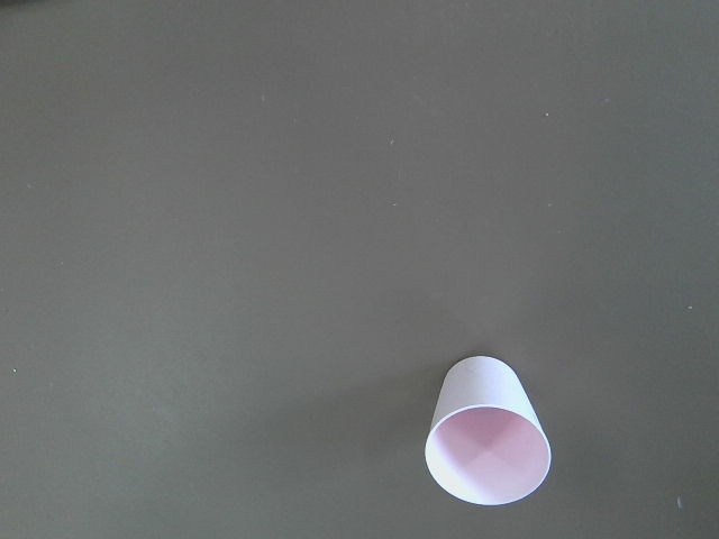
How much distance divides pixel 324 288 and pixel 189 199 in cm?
12.3

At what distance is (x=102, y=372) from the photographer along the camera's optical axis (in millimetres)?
464

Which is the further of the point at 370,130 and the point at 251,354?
the point at 251,354

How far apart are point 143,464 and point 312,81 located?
1.250 ft

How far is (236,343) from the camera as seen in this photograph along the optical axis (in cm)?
43.1

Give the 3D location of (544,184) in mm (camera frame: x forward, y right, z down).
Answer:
(350, 123, -59)

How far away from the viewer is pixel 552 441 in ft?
1.346

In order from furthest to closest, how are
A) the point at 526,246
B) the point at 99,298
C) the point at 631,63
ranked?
the point at 99,298, the point at 526,246, the point at 631,63

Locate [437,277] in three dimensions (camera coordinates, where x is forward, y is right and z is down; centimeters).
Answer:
(38.3, 5.7, 0.4)

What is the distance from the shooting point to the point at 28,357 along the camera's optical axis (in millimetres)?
474

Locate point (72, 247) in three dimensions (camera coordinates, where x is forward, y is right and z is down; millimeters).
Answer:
(429, -236, -21)

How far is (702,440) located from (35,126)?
21.99 inches

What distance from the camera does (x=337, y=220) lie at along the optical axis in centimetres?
38.2

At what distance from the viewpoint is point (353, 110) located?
35.6 cm

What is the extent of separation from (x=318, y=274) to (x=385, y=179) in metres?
0.090

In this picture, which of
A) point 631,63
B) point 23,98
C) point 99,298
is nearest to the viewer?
point 631,63

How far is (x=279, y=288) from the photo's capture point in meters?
0.408

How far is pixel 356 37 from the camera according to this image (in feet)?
1.119

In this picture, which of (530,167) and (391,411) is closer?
(530,167)

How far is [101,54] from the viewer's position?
1.227 ft

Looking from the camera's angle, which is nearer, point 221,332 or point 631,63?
point 631,63

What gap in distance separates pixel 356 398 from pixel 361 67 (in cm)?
25.2

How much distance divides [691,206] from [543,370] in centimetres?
15.0
